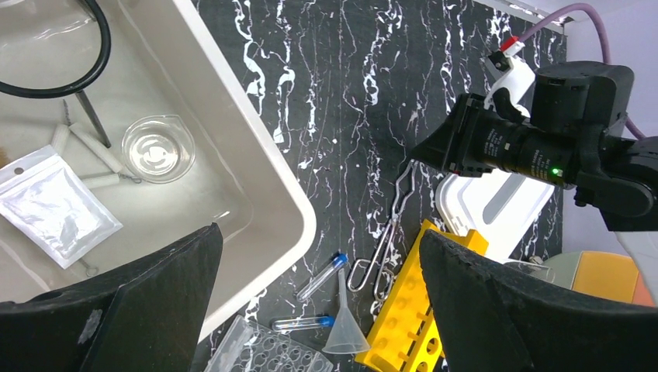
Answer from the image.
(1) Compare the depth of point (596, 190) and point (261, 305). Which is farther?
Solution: Point (261, 305).
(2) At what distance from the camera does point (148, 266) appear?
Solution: Approx. 9.4 centimetres.
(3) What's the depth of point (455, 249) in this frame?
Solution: Approx. 10.9 centimetres.
